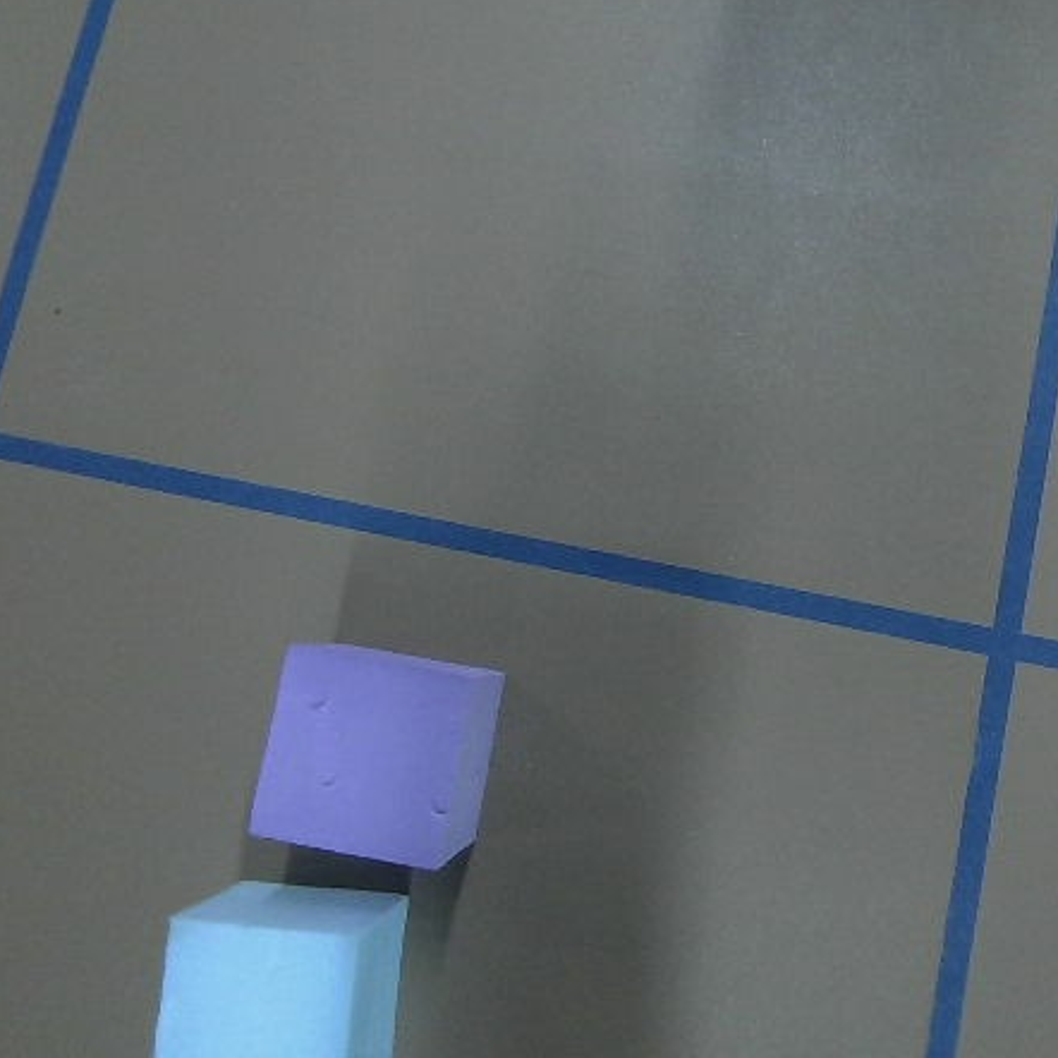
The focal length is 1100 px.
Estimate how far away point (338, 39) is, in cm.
44.9
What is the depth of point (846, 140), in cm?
43.1
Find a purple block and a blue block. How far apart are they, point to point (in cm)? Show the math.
Purple block: at (379, 755), depth ~ 34.6 cm
Blue block: at (278, 973), depth ~ 33.4 cm
Gap across the image ~ 6.9 cm
Depth gap = 34.6 - 33.4 = 1.2 cm
Straight-line distance = sqrt(gap across the image**2 + depth gap**2) = sqrt(6.9**2 + 1.2**2) = 7.0 cm
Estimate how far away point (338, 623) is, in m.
0.413
